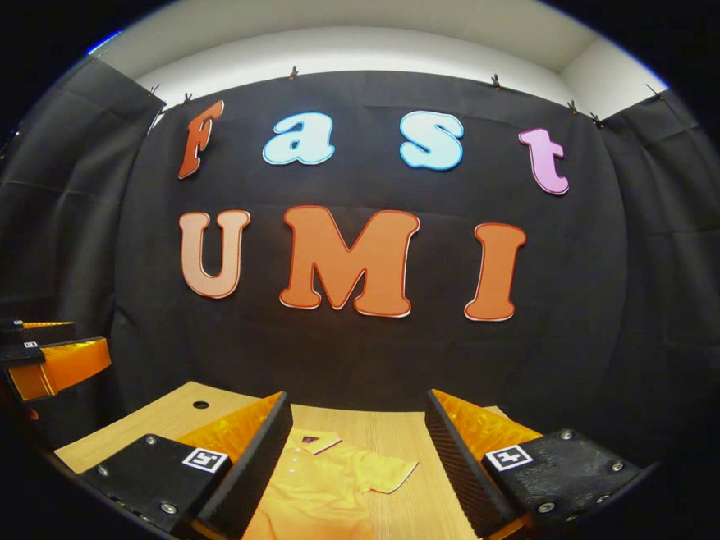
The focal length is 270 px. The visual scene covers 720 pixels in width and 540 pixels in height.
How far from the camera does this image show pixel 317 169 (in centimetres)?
66.1

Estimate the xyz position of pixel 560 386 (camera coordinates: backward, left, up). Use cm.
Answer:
(-65.4, -73.1, -46.5)

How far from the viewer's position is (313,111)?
660 millimetres

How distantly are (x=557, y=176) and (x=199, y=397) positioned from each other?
1396mm

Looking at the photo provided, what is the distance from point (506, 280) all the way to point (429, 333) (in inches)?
10.79

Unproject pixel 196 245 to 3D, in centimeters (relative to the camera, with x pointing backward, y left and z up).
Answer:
(-68.7, 49.2, 8.9)

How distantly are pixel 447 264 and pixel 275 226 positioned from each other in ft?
1.526

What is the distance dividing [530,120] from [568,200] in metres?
0.349

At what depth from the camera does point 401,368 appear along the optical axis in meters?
0.691

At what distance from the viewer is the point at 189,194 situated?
679 millimetres

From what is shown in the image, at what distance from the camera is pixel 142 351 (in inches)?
25.34

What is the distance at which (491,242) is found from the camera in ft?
2.115

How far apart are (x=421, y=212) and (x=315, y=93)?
1.855 ft

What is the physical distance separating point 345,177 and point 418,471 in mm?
825

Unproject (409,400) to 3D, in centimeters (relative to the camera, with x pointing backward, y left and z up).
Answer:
(-70.3, -15.3, -44.9)

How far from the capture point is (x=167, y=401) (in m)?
0.537

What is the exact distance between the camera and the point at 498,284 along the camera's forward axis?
65.3cm

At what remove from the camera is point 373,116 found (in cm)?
65.5
